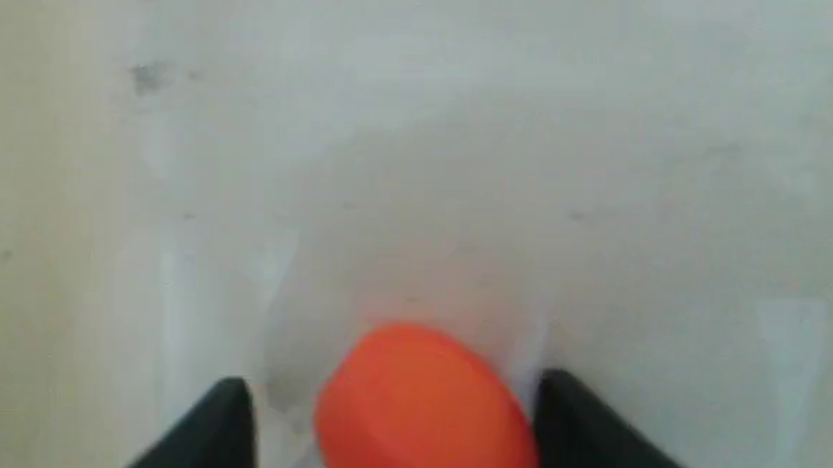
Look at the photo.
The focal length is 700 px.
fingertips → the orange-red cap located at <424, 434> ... 25 mm
